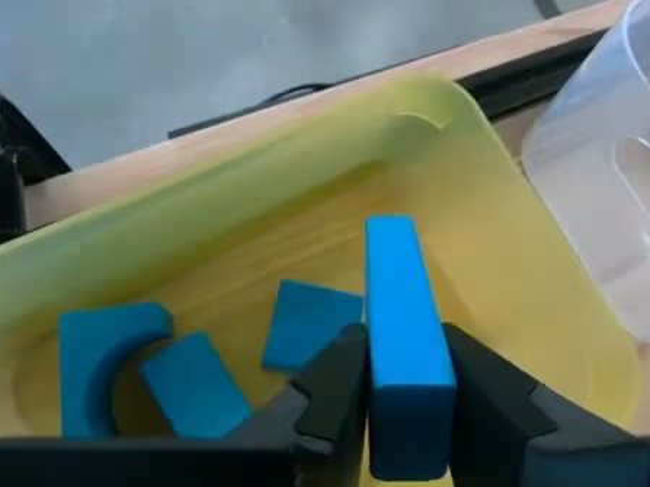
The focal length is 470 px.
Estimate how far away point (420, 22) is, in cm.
128.5
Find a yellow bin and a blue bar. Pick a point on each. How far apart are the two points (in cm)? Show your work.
Yellow bin: at (534, 276), depth ≈ 16.3 cm
Blue bar: at (403, 342), depth ≈ 8.8 cm
Gap across the image ≈ 5.3 cm
Depth gap = 16.3 - 8.8 = 7.5 cm
Distance = sqrt(gap across the image^2 + depth gap^2) = sqrt(5.3^2 + 7.5^2) = 9.2 cm
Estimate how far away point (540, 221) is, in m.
0.148
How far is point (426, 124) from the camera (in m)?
0.169
